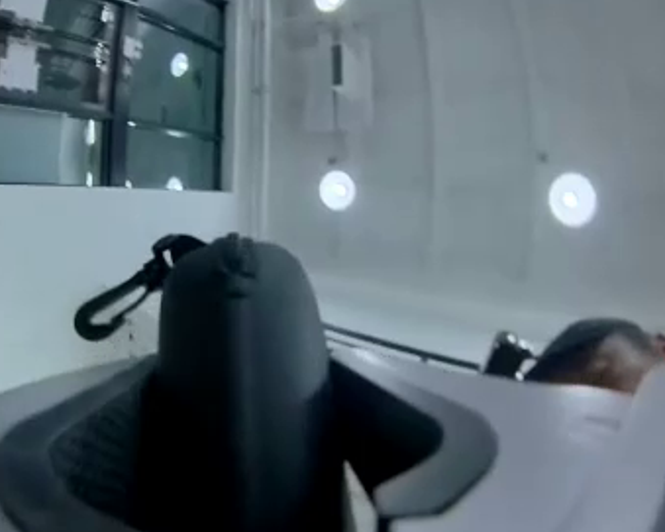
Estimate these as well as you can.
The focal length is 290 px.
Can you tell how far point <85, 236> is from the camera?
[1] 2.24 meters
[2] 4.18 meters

1

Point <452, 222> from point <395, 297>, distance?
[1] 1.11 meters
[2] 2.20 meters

1

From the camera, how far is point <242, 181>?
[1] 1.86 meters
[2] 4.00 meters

2

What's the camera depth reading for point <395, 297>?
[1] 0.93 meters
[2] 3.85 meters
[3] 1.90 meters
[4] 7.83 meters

2

